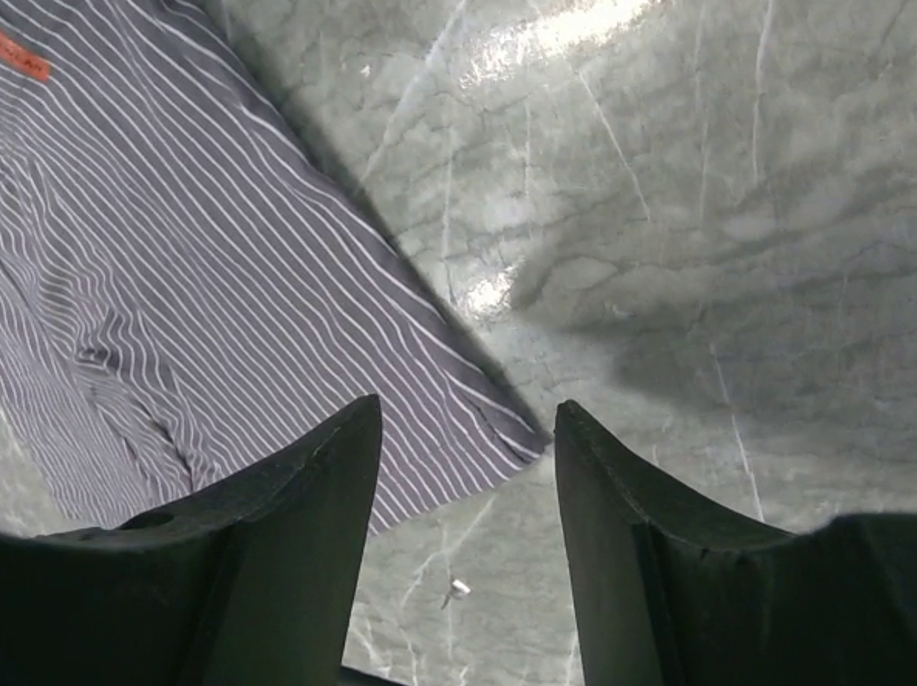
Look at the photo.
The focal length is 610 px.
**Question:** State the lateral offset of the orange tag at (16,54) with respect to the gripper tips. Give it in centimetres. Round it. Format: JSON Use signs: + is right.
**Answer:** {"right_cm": -17}

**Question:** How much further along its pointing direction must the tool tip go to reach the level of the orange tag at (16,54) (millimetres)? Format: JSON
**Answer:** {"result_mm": 141}

